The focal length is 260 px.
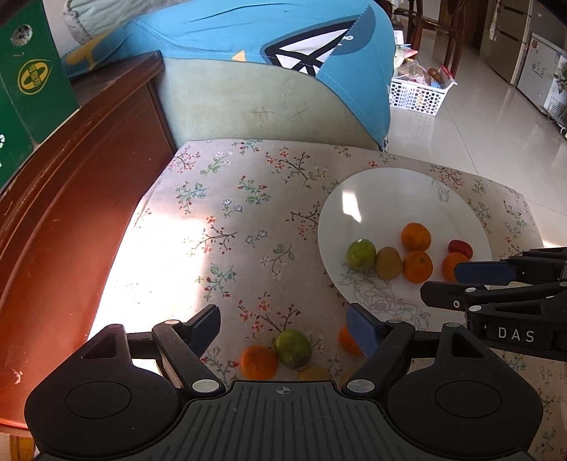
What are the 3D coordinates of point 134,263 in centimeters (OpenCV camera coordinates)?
(-17.3, 2.1, 27.0)

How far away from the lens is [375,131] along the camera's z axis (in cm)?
32.0

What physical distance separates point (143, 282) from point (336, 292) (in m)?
0.204

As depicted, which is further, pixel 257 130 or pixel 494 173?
pixel 494 173

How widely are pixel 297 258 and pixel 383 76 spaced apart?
24.0 cm

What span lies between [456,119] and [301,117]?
1.185 metres

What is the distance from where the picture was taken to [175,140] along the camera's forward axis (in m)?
0.378

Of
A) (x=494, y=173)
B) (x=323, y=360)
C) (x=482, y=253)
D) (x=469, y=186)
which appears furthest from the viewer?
(x=494, y=173)

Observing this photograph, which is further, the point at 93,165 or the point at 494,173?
the point at 494,173

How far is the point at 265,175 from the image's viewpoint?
32.6 centimetres

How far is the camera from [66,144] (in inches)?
6.45

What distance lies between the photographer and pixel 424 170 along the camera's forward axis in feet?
1.043

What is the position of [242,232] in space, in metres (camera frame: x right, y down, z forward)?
(-0.045, -0.014, 0.284)

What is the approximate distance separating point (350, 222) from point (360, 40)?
0.687ft

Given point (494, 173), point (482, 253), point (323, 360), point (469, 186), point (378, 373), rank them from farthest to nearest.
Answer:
point (494, 173) → point (469, 186) → point (482, 253) → point (323, 360) → point (378, 373)

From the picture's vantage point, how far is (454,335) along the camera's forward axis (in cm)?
7.7

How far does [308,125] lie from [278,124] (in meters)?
0.041

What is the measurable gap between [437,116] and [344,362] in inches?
50.72

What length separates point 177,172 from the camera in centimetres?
33.9

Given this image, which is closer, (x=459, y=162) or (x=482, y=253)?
(x=482, y=253)

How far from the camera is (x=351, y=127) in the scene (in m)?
0.317

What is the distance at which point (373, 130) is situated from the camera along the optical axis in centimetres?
31.7

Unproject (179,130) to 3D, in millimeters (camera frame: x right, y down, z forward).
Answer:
(-164, -179, 362)
